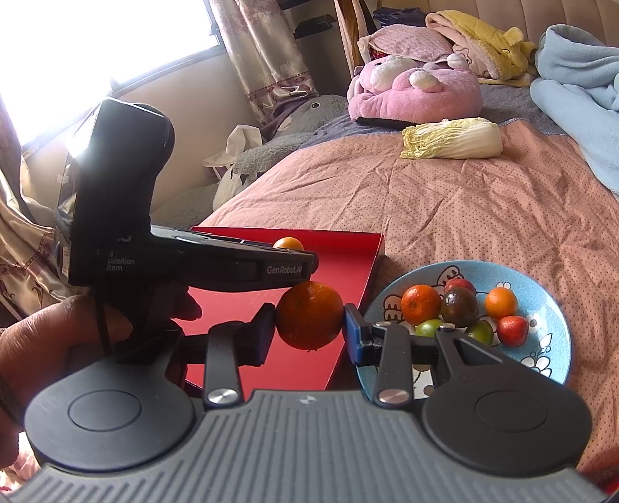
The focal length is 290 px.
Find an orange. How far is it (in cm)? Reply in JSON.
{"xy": [310, 311], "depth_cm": 12.1}
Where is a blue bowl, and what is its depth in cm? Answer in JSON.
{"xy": [544, 322], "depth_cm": 20.0}
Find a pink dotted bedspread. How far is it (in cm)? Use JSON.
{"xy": [532, 210], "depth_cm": 32.0}
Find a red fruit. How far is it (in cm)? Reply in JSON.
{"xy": [512, 329], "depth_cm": 19.9}
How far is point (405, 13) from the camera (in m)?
1.19
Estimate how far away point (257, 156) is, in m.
1.04
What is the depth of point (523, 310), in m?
0.23
